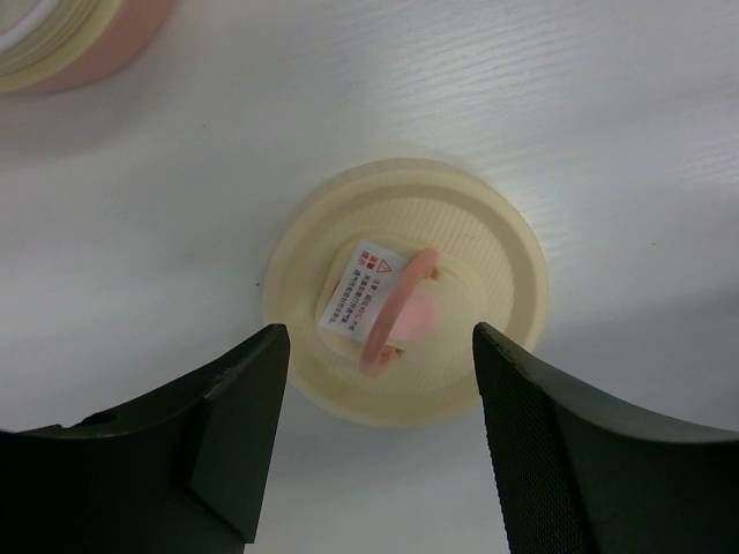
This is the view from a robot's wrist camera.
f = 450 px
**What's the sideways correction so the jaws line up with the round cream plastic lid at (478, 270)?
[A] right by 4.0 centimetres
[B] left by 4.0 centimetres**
A

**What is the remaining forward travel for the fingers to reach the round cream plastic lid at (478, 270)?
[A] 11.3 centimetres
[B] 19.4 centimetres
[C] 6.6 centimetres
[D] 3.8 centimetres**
D

